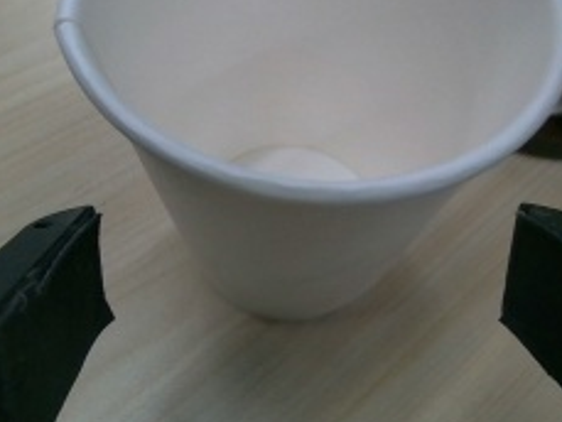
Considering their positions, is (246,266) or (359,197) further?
(246,266)

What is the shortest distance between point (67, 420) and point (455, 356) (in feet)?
0.36

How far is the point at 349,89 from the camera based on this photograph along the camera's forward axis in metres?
0.16

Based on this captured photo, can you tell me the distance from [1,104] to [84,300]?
0.13 metres

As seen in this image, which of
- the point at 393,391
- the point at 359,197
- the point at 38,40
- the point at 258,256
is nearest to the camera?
the point at 359,197

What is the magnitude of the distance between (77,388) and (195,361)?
0.03 metres

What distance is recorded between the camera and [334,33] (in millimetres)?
144

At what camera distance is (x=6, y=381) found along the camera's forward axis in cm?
6.6

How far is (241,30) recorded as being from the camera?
0.14 metres

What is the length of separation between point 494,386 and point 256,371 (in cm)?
6.7

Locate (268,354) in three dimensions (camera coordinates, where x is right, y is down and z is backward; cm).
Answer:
(-0.4, 4.1, -15.3)

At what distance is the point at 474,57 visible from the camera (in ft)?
0.40

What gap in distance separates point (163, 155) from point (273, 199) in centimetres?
1.7

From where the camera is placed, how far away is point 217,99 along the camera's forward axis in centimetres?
15.3

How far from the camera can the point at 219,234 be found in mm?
102

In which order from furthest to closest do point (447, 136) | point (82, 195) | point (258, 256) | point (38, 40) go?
1. point (38, 40)
2. point (82, 195)
3. point (447, 136)
4. point (258, 256)

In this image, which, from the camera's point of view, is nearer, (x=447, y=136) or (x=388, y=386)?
(x=447, y=136)

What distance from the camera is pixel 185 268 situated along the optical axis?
0.538ft

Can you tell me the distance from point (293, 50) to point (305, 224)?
0.08m

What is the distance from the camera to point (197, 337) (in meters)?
0.15

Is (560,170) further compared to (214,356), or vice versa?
(560,170)

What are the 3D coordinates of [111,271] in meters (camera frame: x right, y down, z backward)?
(-0.052, 0.018, -0.162)

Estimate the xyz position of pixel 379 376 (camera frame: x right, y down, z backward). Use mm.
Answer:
(27, 46, -152)
